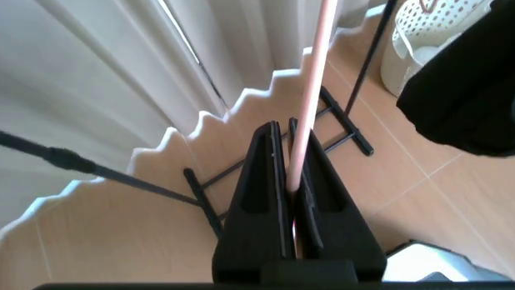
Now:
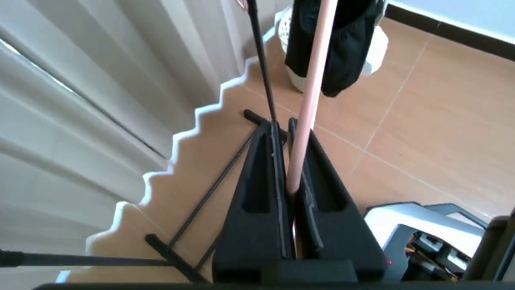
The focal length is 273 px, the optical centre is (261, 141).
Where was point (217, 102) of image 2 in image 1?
[298, 68]
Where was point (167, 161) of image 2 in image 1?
[227, 109]
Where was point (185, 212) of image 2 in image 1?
[226, 162]
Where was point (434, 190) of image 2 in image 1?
[486, 249]
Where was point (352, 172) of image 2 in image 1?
[405, 193]
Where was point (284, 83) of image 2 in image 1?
[372, 72]
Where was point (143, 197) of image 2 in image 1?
[193, 131]
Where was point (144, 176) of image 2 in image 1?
[200, 112]
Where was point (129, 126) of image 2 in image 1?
[208, 63]
